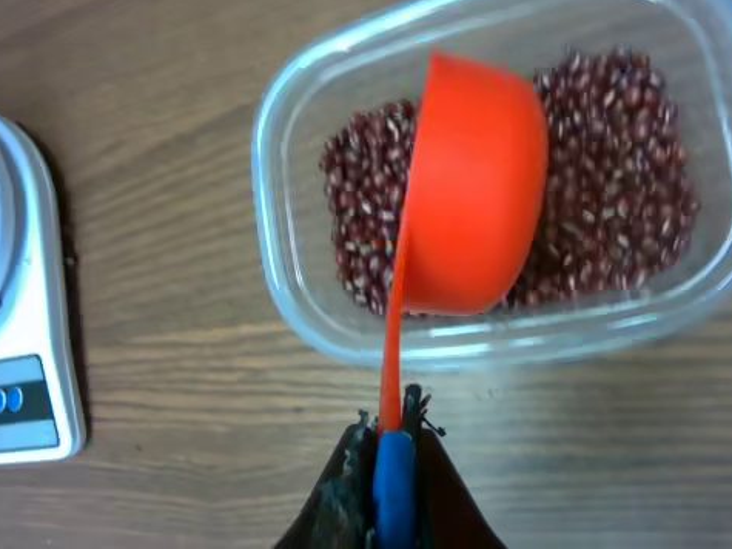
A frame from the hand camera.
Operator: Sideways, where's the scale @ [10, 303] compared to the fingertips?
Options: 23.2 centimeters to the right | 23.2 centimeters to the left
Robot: 23.2 centimeters to the left
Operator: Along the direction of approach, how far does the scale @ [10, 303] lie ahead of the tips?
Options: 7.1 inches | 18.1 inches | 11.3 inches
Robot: 7.1 inches
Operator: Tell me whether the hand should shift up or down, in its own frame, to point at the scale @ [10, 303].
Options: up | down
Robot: down
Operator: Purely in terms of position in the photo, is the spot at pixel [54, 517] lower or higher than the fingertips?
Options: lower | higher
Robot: lower
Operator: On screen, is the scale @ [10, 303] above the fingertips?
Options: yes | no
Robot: yes
